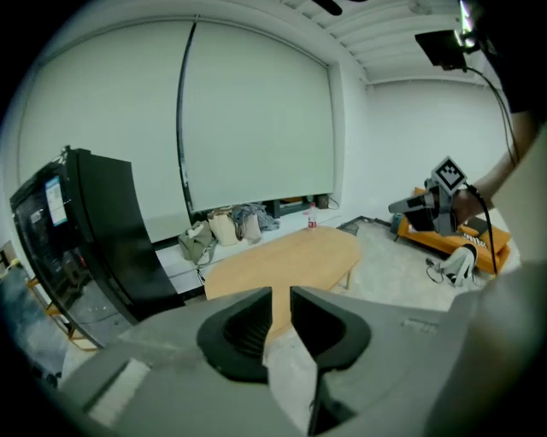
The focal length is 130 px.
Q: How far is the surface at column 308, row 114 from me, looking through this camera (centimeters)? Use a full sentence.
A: The range from the camera to the surface at column 308, row 114 is 120.7 cm.
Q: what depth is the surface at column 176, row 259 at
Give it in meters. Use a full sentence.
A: Seen from the camera, the surface at column 176, row 259 lies at a depth of 0.782 m.
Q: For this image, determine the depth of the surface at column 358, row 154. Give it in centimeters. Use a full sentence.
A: The surface at column 358, row 154 is at a depth of 164.1 cm.
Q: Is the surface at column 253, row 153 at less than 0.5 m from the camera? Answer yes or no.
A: No
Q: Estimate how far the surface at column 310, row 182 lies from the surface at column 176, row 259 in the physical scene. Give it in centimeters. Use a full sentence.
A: The surface at column 310, row 182 lies at a distance from the surface at column 176, row 259 of about 154.6 cm.
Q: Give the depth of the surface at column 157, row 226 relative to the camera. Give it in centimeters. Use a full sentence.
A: The depth of the surface at column 157, row 226 is 77.4 cm.
